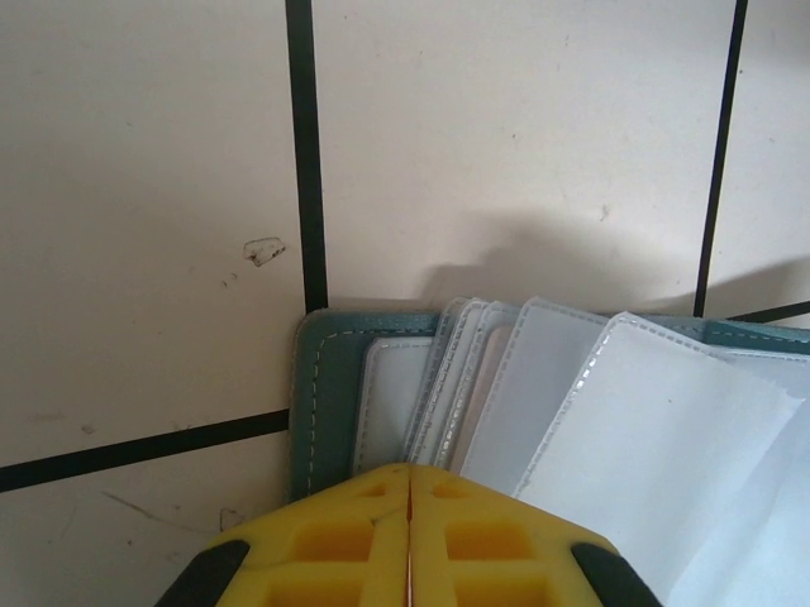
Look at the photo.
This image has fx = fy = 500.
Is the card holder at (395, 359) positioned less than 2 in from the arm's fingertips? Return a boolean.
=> true
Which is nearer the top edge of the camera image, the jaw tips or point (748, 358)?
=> point (748, 358)
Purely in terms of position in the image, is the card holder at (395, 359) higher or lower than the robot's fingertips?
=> higher
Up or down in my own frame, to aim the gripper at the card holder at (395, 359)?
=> up
